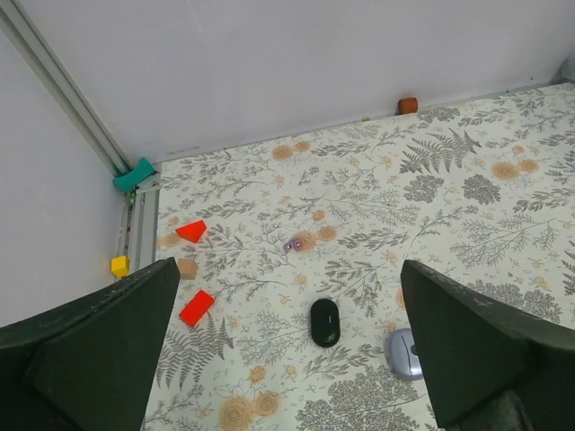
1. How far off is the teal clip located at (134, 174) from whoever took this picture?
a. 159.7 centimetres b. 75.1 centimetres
b
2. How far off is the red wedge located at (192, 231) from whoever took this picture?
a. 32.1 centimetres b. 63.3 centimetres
b
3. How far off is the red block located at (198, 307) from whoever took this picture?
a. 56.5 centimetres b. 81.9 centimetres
a
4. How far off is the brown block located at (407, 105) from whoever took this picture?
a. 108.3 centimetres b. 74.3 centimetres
b
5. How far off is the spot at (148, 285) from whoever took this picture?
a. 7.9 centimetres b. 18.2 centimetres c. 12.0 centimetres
c
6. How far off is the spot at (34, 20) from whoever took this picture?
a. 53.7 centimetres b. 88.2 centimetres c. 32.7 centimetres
a
